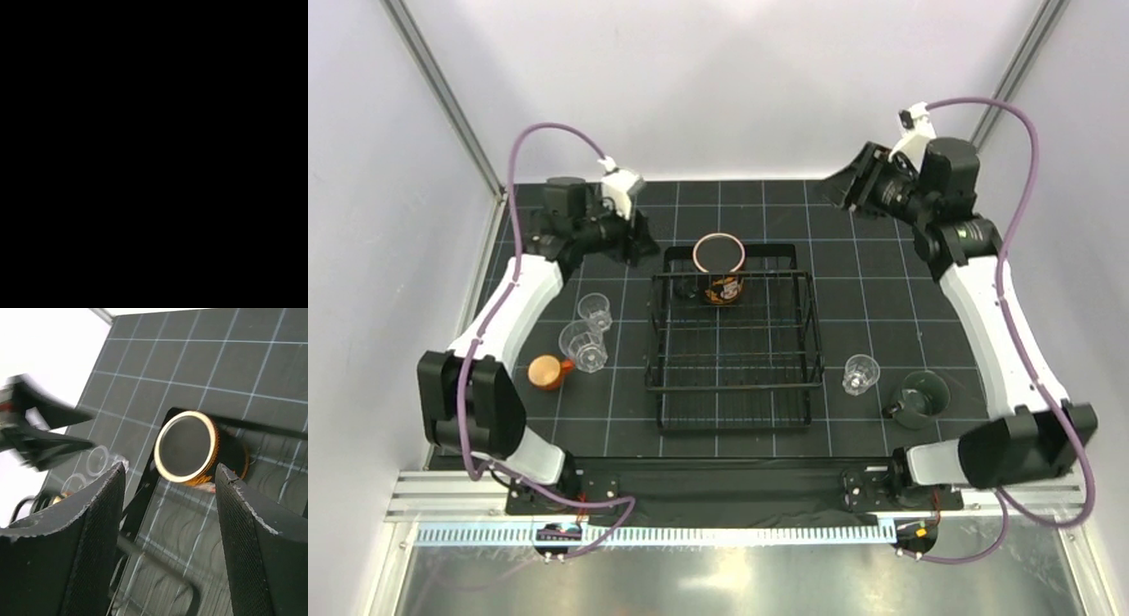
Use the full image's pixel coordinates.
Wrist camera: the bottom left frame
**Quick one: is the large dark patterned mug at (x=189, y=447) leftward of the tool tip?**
no

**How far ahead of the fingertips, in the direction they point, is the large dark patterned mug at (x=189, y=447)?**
17.0 centimeters

